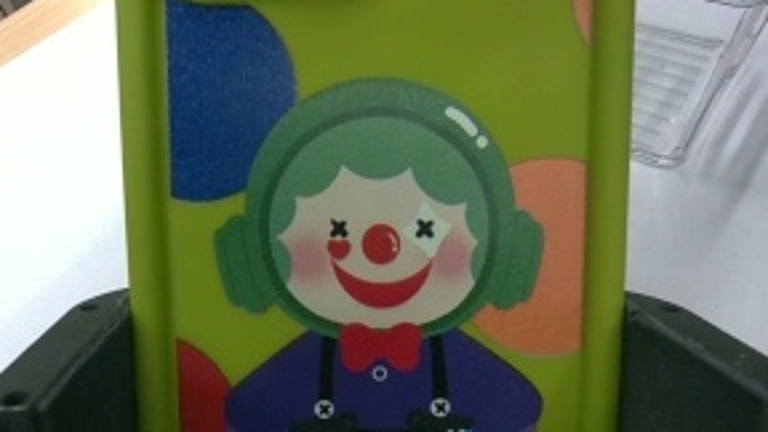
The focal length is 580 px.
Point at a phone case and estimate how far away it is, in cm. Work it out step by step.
Location: (374, 102)
Edge pixels: (132, 280), (622, 280)
Apparent size = 622 − 132 = 490 px
Real size ≈ 6.7 cm
Distance = focal length × real size / apparent size = 580 × 6.7 / 490 = 7.9 cm
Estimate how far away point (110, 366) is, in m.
0.075
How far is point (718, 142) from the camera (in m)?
0.254
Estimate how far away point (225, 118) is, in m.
0.077
